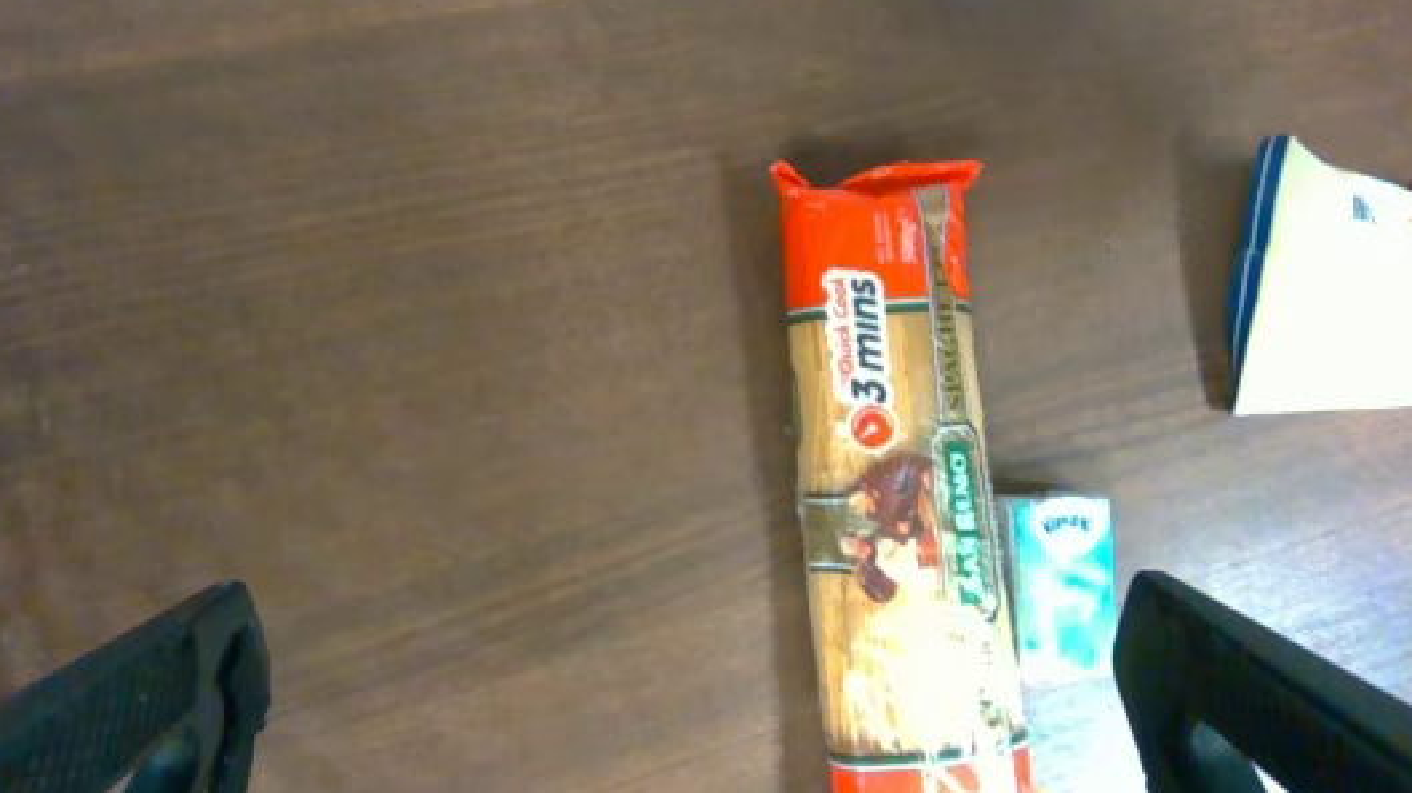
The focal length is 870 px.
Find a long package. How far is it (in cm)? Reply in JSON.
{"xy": [898, 508], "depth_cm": 35.2}
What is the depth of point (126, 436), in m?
0.336
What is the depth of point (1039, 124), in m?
0.436
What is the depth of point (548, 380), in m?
0.371
